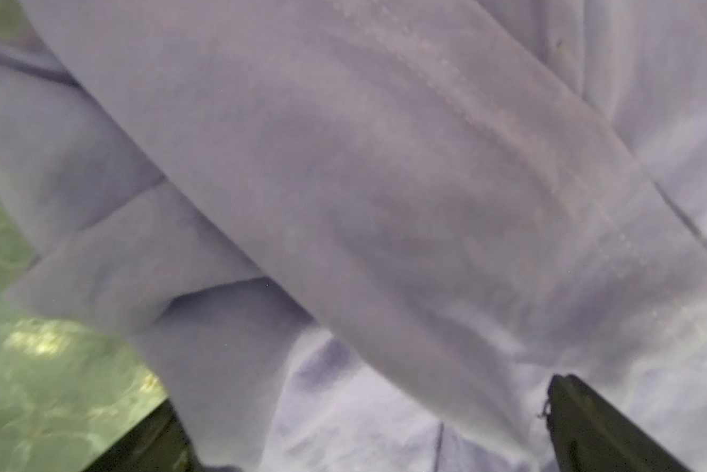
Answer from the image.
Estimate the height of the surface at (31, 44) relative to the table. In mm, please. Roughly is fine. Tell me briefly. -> Measured up from the table, the surface at (31, 44) is at 0 mm.
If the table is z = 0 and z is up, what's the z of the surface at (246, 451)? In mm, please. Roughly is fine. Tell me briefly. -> The surface at (246, 451) is 26 mm above the table.
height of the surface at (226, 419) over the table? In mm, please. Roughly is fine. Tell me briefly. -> The surface at (226, 419) is 26 mm above the table.
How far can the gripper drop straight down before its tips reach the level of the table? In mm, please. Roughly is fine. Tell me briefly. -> To bring its tips level with the table, the hand must descend 24 mm.
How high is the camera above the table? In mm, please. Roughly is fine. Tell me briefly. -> The camera is 106 mm above the table.
